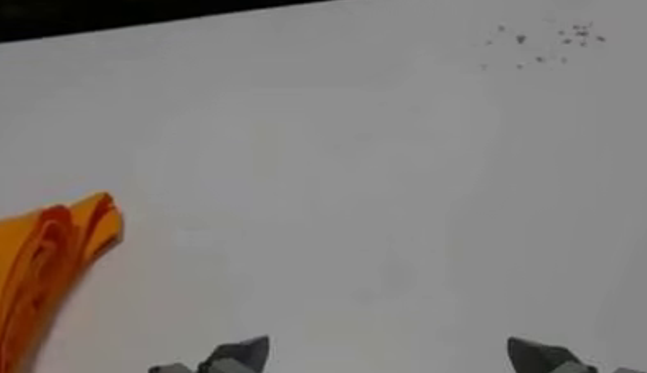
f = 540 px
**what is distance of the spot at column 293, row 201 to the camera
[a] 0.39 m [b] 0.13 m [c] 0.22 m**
[a] 0.39 m

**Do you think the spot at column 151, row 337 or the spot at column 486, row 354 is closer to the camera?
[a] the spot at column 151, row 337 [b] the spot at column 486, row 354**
[b] the spot at column 486, row 354

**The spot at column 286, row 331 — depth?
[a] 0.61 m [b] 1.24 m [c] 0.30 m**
[c] 0.30 m

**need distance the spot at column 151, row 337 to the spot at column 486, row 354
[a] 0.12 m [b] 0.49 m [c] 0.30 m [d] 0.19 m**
[d] 0.19 m

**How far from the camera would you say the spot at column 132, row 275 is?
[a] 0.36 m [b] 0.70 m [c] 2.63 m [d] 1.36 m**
[a] 0.36 m

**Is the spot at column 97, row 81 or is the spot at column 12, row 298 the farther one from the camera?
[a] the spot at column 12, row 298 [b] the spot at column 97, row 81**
[b] the spot at column 97, row 81

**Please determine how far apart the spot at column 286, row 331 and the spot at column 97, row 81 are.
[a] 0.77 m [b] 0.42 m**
[b] 0.42 m

